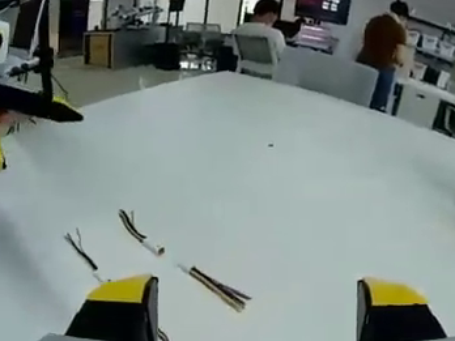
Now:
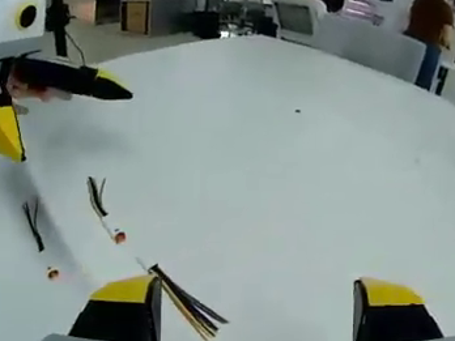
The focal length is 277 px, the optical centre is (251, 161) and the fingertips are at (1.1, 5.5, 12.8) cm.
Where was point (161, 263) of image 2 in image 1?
[195, 266]
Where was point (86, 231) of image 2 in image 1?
[129, 253]
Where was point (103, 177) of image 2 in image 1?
[130, 209]
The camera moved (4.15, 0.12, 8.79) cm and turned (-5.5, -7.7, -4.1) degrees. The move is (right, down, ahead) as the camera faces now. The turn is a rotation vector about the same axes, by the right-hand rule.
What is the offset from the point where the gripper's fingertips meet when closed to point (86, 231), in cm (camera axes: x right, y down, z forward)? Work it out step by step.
In image 1: (129, 253)
Lens distortion: too large to triangulate
Depth ≈ 20.1 cm
Right of the camera ≈ -14.1 cm
Down from the camera ≈ 6.1 cm
From the fingertips = (right, down, depth) − fingertips = (-14.1, 6.1, 20.1) − (1.1, 5.5, 12.8) = (-15.2, 0.6, 7.3) cm
Between the fingers? no
